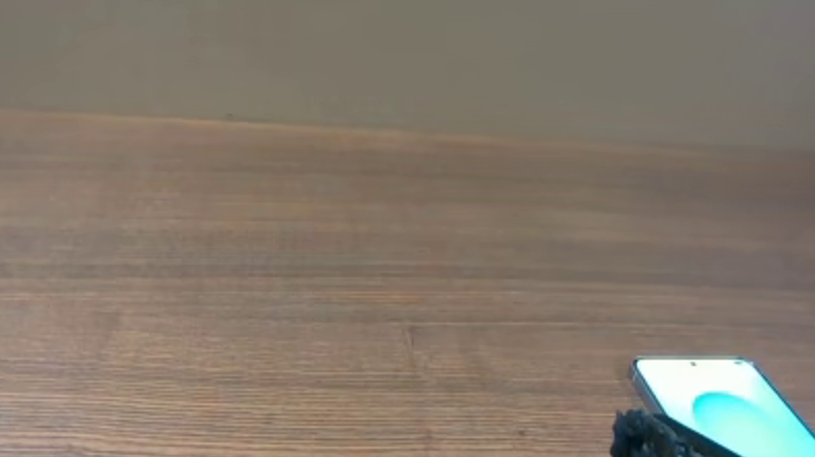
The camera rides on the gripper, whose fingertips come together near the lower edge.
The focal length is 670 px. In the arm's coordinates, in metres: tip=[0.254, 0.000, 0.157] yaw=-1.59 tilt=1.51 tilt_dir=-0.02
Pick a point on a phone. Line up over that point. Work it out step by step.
Phone: pixel (712, 391)
Spot straight below the gripper: below the image
Gap right in the image ≈ 0.219 m
Gap up in the image ≈ 0.189 m
Image right, in the arm's axes = (cos(yaw), sin(yaw)) = (cos(-1.59), sin(-1.59)) = (-0.019, -1.000)
Image up, in the arm's axes = (-sin(yaw), cos(yaw)) = (1.000, -0.019)
Move = gap right × image right + gap up × image up = 0.219 × (-0.019, -1.000) + 0.189 × (1.000, -0.019) = (0.185, -0.223) m
Goal = tip + move = (0.254, 0.000) + (0.185, -0.223) = (0.439, -0.223) m
Length of the move = √(0.185² + (-0.223)²) = 0.290 m
Lined up to begin with (within 0.02 m)? 0.290 ≥ 0.02, so no
